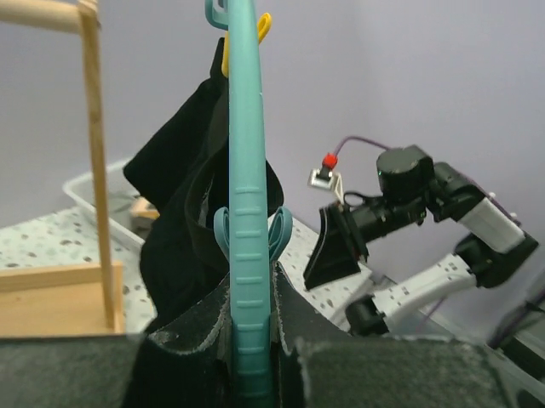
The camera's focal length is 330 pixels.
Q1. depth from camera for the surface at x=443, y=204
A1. around 47.2 centimetres

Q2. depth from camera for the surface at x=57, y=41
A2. around 67.8 centimetres

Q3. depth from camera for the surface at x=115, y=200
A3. around 92.5 centimetres

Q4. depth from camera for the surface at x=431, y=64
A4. around 73.5 centimetres

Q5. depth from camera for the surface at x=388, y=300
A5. around 66.3 centimetres

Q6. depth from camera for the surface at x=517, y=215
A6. around 72.3 centimetres

